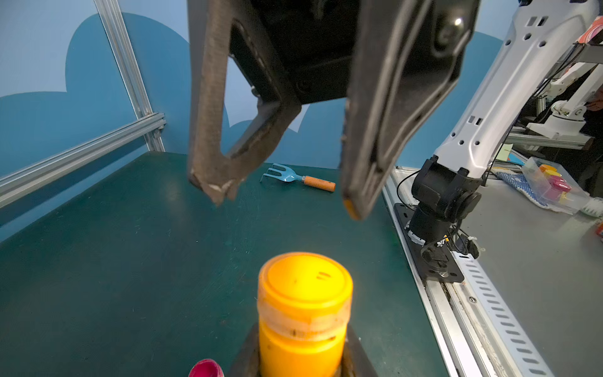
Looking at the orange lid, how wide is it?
Around 0.030 m, I'd say.

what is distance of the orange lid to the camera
I'd say 0.071 m.

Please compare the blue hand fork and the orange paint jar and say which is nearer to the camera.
the orange paint jar

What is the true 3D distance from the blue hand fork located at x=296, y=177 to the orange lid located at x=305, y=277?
Best guess: 0.482 m.

